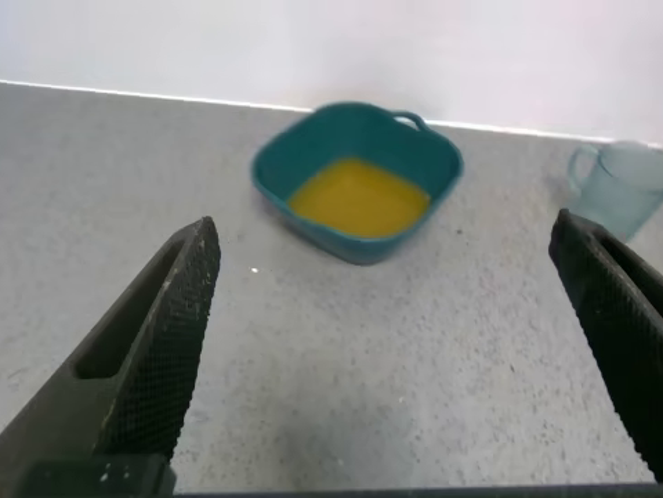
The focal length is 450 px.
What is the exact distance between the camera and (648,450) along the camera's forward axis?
3.13 inches

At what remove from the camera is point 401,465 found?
0.38 meters

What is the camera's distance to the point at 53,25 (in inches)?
27.55

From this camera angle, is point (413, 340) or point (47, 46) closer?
point (413, 340)

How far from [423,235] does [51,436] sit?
50.7 centimetres

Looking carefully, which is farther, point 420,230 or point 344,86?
point 344,86

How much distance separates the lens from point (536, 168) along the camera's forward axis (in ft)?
2.03

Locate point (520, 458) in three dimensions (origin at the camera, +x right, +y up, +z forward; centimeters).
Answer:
(16.5, -18.3, 38.1)

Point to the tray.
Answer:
(430, 158)

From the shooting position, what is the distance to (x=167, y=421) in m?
0.09

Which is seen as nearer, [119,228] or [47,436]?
[47,436]

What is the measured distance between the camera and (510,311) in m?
0.47

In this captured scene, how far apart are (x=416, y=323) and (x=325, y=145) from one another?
0.27 meters

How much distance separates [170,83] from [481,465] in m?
0.70

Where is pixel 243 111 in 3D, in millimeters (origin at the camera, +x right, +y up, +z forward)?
(-140, 220, 720)

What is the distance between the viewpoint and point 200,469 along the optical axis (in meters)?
0.38

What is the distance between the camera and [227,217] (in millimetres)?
573

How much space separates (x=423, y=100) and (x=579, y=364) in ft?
1.41
